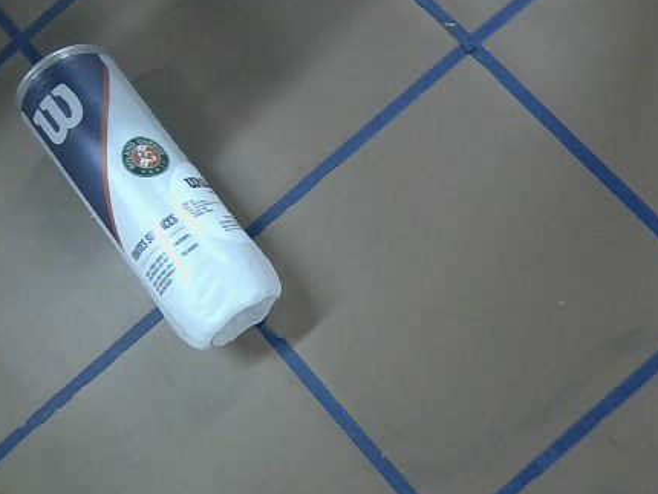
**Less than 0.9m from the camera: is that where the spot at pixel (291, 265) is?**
Yes.

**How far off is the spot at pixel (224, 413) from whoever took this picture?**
0.479m.

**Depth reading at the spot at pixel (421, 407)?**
0.465m.

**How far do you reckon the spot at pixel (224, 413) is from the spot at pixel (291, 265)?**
0.112m.

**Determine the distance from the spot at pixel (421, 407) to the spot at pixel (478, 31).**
0.264m.

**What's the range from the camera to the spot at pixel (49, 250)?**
0.517m.

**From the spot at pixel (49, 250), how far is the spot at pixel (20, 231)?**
0.028m.

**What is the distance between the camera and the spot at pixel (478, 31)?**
0.508m.

